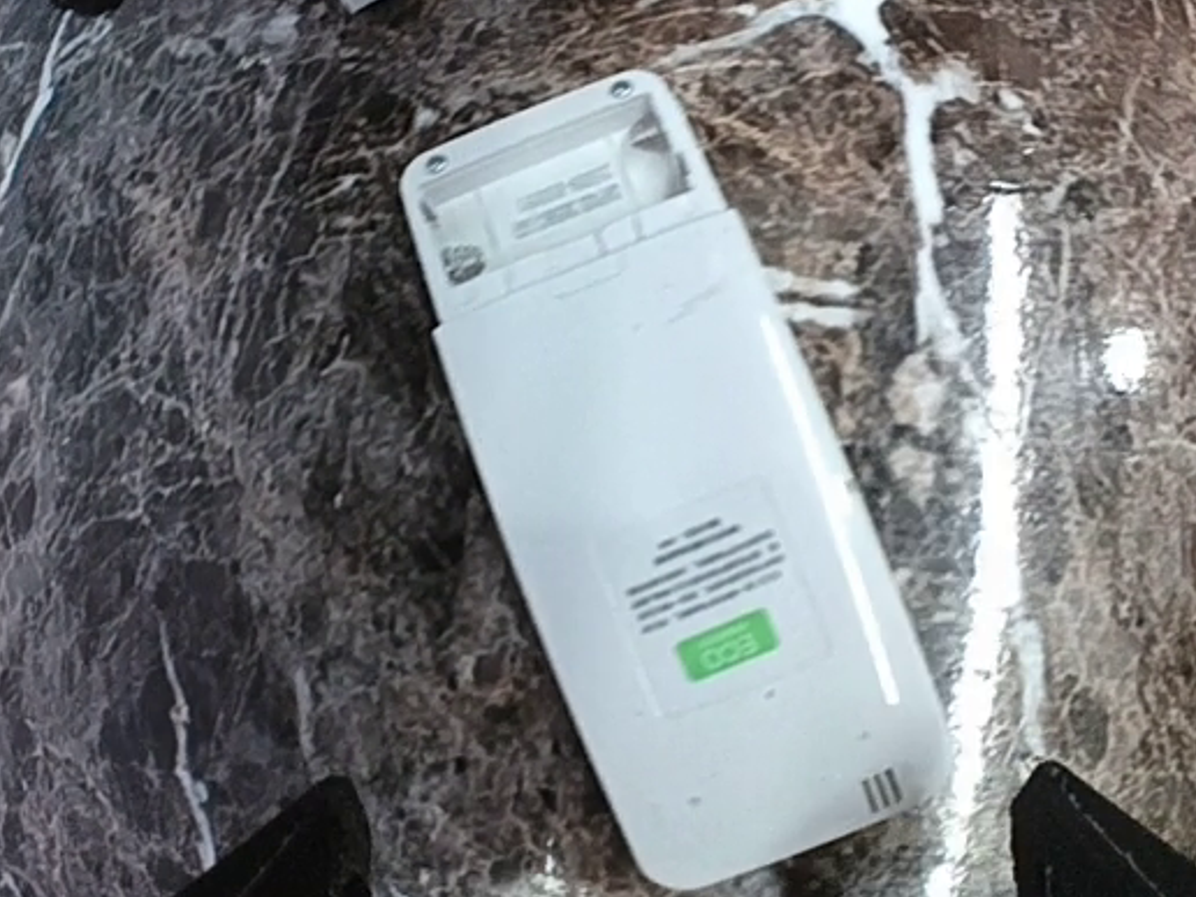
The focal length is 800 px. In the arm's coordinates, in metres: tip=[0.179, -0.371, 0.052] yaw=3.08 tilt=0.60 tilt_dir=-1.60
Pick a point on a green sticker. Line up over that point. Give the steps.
Green sticker: pixel (745, 638)
Going straight down, the gripper lands at: (696, 779)
Offset right in the picture ≈ 0.007 m
Offset up in the picture ≈ 0.022 m
Picture right, in the arm's axes = (cos(yaw), sin(yaw)) = (cos(3.08), sin(3.08)) = (-0.998, 0.062)
Picture up, in the arm's axes = (-sin(yaw), cos(yaw)) = (-0.062, -0.998)
Move = offset right × picture right + offset up × picture up = 0.007 × (-0.998, 0.062) + 0.022 × (-0.062, -0.998) = (-0.008, -0.022) m
Goal = tip + move = (0.179, -0.371) + (-0.008, -0.022) = (0.171, -0.393) m
Distance to move = √((-0.008)² + (-0.022)²) = 0.023 m
Lined up to begin with (within 0.02 m)? 0.023 ≥ 0.02, so no
